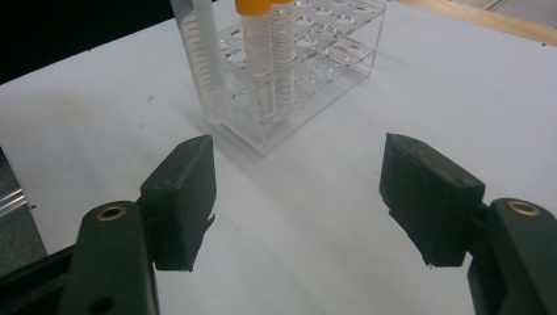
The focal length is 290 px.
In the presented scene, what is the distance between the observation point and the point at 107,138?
26.4 cm

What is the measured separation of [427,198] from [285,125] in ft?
0.611

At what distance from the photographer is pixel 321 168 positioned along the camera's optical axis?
0.228 meters

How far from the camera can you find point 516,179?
212 millimetres

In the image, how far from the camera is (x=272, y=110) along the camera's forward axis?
0.221 meters

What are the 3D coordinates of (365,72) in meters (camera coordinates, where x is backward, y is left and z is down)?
(-0.301, -0.093, -0.089)

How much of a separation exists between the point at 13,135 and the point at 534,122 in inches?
18.77

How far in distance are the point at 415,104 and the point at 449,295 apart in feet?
0.562

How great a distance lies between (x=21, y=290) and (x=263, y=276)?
0.134 meters

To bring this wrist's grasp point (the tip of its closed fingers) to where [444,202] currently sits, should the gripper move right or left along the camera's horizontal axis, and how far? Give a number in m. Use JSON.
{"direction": "right", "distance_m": 0.033}

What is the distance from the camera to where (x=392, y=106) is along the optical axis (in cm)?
26.9

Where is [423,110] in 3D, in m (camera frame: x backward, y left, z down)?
(-0.264, -0.135, -0.043)

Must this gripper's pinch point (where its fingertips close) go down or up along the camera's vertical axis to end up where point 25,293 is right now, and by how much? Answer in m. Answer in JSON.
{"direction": "down", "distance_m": 0.022}

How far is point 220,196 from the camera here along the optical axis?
0.217 metres

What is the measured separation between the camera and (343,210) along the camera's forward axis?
20.3 cm

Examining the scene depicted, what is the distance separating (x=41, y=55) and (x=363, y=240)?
0.645 metres

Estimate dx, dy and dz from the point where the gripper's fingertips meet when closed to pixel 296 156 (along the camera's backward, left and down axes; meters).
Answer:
(-0.125, -0.006, -0.007)

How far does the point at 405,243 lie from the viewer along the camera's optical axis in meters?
0.186

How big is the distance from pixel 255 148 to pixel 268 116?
0.120 feet

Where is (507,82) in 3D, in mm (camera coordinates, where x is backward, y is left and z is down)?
(-284, -230, -76)

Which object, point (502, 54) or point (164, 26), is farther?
point (164, 26)

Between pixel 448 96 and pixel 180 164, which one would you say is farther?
pixel 448 96

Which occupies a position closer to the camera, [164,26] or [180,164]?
[180,164]

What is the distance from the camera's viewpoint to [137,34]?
38.9 centimetres

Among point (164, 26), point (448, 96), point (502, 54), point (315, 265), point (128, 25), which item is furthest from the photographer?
point (128, 25)

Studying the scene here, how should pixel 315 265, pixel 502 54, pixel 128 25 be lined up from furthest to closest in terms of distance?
1. pixel 128 25
2. pixel 502 54
3. pixel 315 265

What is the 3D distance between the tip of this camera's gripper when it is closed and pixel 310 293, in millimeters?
95
